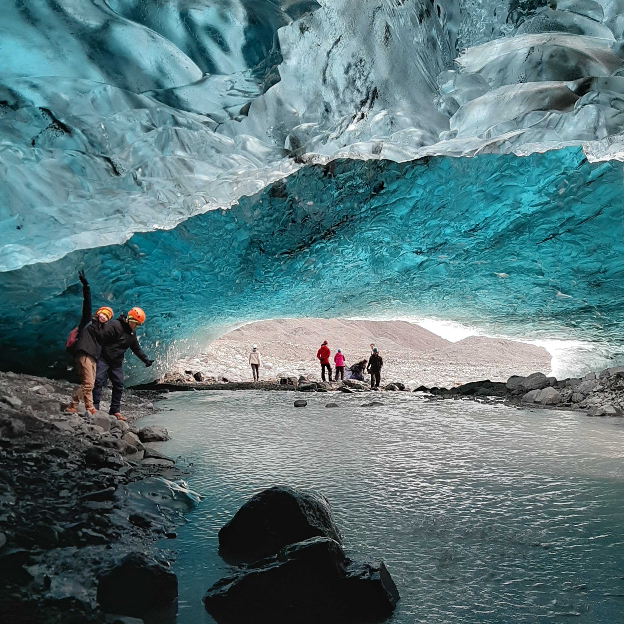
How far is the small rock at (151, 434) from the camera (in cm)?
618.0
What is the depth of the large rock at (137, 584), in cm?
250.2
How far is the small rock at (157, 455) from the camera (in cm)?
513.3
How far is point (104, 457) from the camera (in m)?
4.32
